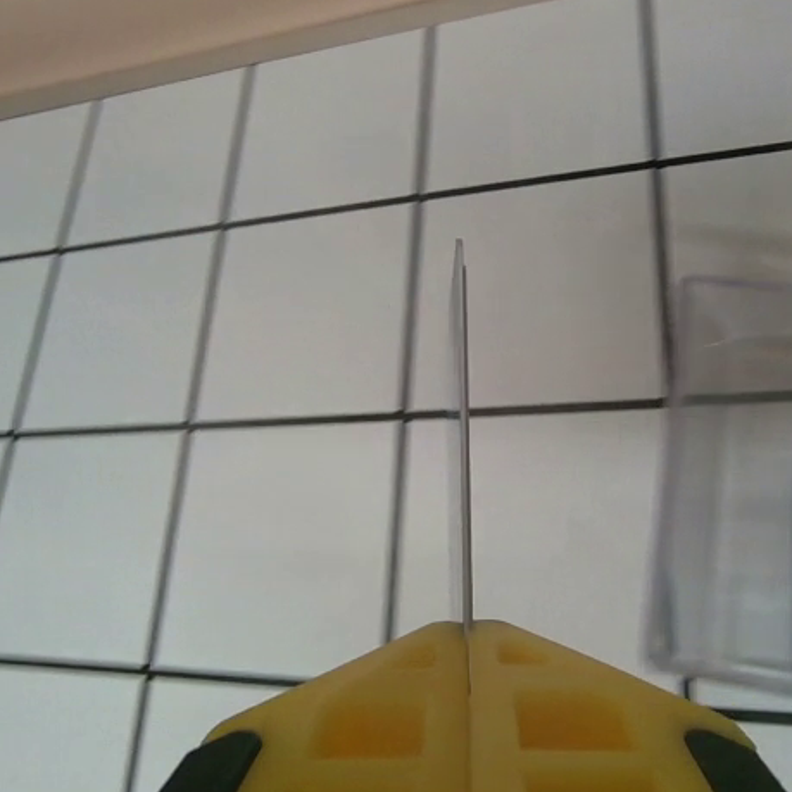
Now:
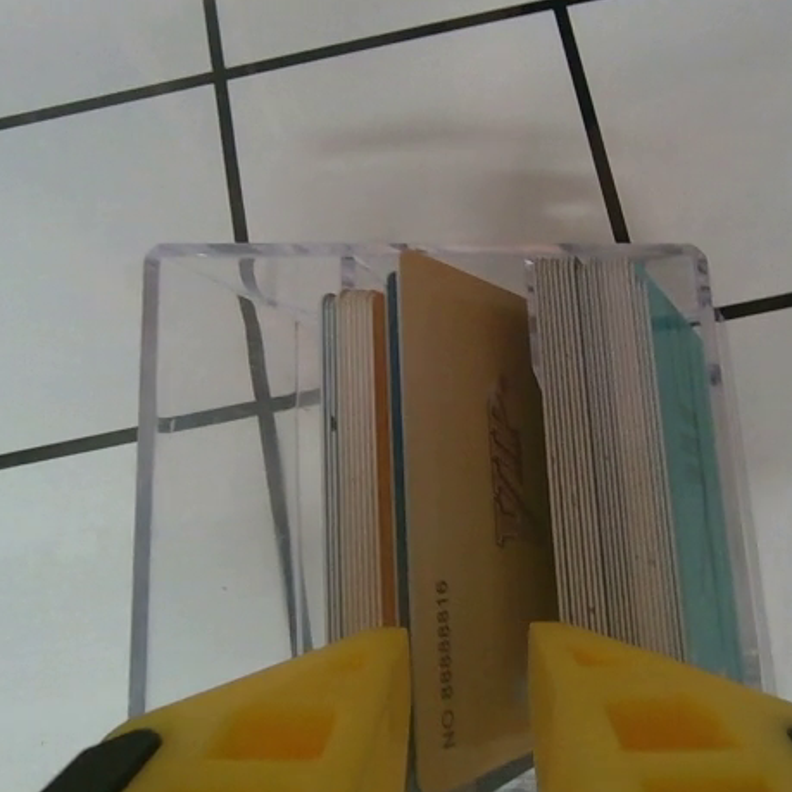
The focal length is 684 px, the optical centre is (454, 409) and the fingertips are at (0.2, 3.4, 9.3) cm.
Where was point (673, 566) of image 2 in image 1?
out of view
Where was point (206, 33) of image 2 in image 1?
[646, 132]
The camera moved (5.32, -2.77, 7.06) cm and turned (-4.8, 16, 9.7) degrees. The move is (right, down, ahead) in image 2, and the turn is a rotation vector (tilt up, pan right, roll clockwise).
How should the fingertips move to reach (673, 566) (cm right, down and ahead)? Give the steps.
Same point in image 1: out of view, so can't triangulate
Estimated depth ≈ 9.0 cm
Right of the camera = (x - centre x) × depth / focal length = (673 - 454) × 9.0 / 684 = 2.9 cm
Down from the camera = (y - centre y) × depth / focal length = (566 - 409) × 9.0 / 684 = 2.1 cm
Offset = (right, down, depth) - fingertips = (2.9, 2.1, 9.0) - (0.2, 3.4, 9.3) = (2.7, -1.3, -0.3) cm
Would the fingertips close on that exact spot? maybe
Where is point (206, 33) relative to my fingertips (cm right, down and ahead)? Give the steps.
Same point in image 1: (646, 132)
Lens distortion: small
With the camera's turn undone = (646, 132) rotated by (4.8, -16, -9.7) degrees = (400, 59)
Parallax in x = 400 - 206 = 194 px
Pixels from centre = 400 - 454 = -54 px
Depth = (focal length × move right - pixels from centre × move ahead) / parallax = (684 × 5.32 - (-54) × 7.06) / 194 = (3638.88 - (-381.24)) / 194 = 4020.12 / 194 = 20.7 cm
Right of the camera ≈ -7.6 cm
Down from the camera ≈ -11.5 cm
Offset = (right, down, depth) - fingertips = (-7.6, -11.5, 20.7) - (0.2, 3.4, 9.3) = (-7.8, -14.9, 11.4) cm
Would the fingertips close on that exact spot? no
